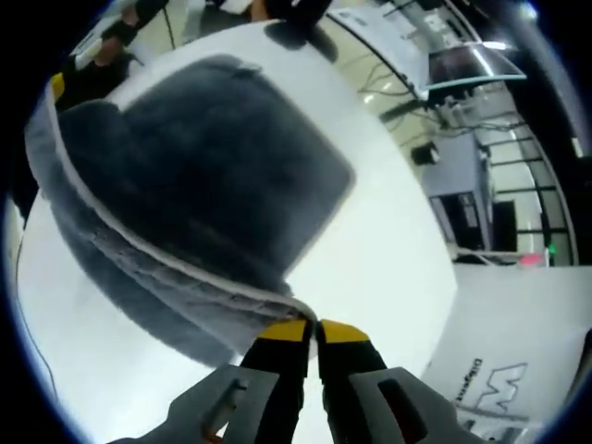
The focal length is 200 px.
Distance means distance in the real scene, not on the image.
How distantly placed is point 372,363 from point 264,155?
0.245 meters

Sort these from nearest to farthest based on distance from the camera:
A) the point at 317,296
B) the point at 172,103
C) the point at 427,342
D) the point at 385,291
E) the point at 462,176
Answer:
the point at 172,103
the point at 317,296
the point at 385,291
the point at 427,342
the point at 462,176

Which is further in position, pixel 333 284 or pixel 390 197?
pixel 390 197

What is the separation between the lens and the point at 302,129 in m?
0.267

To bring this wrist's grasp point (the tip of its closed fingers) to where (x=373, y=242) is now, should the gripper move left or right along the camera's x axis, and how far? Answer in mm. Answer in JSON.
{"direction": "right", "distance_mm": 106}

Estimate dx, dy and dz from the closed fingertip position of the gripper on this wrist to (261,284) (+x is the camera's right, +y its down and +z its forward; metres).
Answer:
(-0.067, 0.007, 0.091)

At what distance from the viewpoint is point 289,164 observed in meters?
0.255

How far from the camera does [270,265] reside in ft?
0.782

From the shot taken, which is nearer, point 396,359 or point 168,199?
point 168,199

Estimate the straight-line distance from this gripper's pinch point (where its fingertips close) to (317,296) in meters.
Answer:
0.156

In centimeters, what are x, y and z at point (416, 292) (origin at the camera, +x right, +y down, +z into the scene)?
(28.5, 16.2, 44.4)

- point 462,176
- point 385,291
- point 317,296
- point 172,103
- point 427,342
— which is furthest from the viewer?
point 462,176

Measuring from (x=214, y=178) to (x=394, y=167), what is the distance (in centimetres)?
37.1

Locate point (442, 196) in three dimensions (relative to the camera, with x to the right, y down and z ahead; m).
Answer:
(1.380, -0.361, 1.662)

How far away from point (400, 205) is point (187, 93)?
1.464 ft

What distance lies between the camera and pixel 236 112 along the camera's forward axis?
8.37 inches

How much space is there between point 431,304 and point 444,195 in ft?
5.328

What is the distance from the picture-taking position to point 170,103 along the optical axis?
0.161 metres

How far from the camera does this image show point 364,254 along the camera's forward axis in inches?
13.12

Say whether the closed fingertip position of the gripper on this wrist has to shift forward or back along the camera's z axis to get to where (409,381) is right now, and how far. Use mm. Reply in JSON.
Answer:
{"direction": "back", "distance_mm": 78}

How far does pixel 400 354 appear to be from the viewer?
420 millimetres

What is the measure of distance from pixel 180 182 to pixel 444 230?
2.574 m

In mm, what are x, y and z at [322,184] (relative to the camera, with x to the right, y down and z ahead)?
(19, -69, 281)

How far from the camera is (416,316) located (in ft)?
1.482

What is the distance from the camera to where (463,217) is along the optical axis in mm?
1642

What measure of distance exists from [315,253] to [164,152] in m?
0.244

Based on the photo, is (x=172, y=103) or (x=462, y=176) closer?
(x=172, y=103)
